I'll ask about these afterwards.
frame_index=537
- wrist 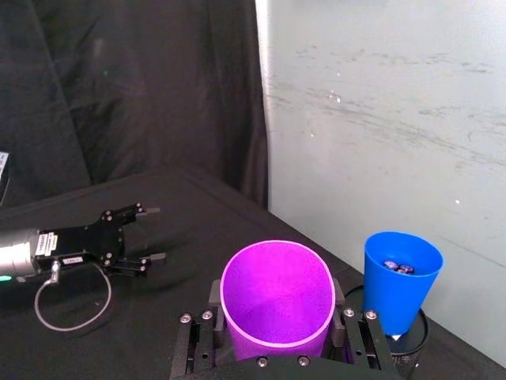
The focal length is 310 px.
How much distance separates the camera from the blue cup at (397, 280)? About 24.7 centimetres
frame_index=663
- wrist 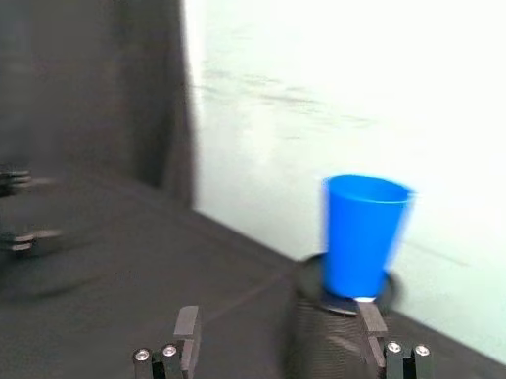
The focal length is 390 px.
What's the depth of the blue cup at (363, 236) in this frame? About 26.0 centimetres
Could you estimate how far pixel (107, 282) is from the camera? About 43.7 centimetres
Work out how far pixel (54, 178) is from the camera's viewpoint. About 72.5 centimetres
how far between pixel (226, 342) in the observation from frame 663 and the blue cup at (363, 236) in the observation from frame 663 About 18.3 centimetres
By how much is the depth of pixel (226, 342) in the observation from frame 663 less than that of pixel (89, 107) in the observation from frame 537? 36.0 centimetres
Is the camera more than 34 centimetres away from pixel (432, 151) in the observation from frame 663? Yes
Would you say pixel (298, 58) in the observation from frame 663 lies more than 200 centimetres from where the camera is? No
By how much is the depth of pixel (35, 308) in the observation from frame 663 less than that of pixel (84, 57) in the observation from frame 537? 28.9 centimetres
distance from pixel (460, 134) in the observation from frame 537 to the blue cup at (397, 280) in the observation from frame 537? About 43.1 centimetres
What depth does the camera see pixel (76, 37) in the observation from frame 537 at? About 65.6 centimetres
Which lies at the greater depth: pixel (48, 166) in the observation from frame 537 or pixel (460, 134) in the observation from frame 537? Pixel (48, 166) in the observation from frame 537
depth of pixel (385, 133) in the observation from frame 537 About 67.5 centimetres
